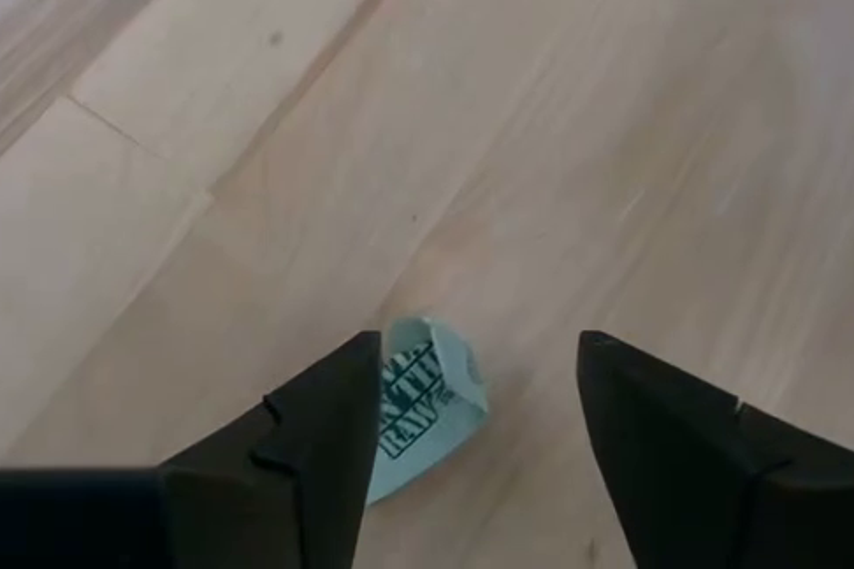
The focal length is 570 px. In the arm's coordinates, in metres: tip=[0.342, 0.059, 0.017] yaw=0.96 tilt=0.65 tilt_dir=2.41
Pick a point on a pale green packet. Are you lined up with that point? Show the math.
Pale green packet: at (424, 397)
Where the gripper would land if it went straight down: (462, 364)
Gap right in the picture: about -0.008 m
Gap up in the picture: about -0.007 m
Picture right, in the arm's axes = (cos(yaw), sin(yaw)) = (cos(0.96), sin(0.96)) = (0.574, 0.819)
Picture up, in the arm's axes = (-sin(yaw), cos(yaw)) = (-0.819, 0.574)
Move = gap right * picture right + gap up * picture up = -0.008 * (0.574, 0.819) + (-0.007) * (-0.819, 0.574) = (0.001, -0.011) m
New position = tip + move = (0.342, 0.059) + (0.001, -0.011) = (0.343, 0.048) m
Length of the move = sqrt(0.001^2 + (-0.011)^2) = 0.011 m
Lined up (within 0.02 m)? 0.011 < 0.02, so yes
